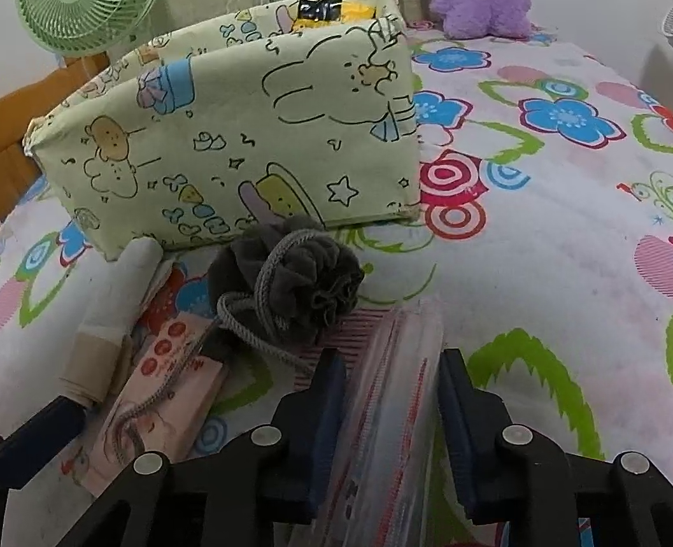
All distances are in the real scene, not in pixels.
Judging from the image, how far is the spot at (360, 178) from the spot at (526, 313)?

9.0 centimeters

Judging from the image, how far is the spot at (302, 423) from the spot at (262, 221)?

12.0 centimeters

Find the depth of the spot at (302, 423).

8.5 centimeters

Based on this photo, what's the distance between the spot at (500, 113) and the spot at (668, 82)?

68.2 centimeters

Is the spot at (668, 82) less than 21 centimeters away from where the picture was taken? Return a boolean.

false

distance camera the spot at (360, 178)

16.8 centimeters

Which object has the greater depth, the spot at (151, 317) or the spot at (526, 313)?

the spot at (151, 317)

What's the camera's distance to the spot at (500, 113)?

25.0 centimeters

